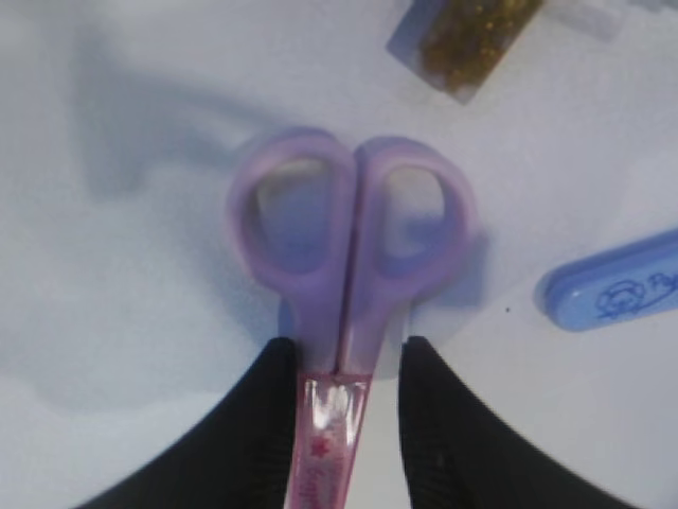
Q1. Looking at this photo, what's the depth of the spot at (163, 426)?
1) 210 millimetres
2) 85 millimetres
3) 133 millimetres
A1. 3)

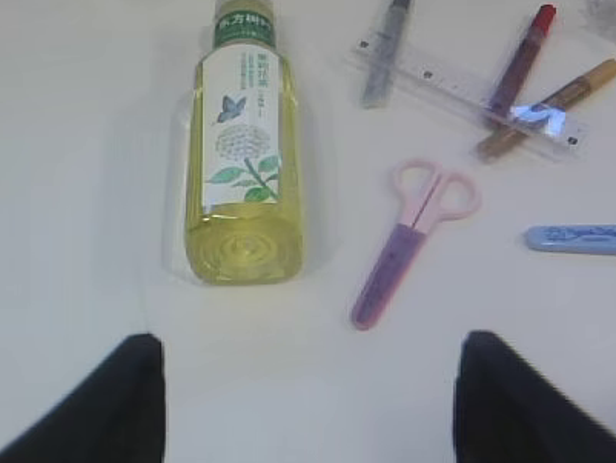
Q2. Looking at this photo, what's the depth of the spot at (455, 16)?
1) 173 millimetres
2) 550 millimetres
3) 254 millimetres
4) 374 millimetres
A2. 2)

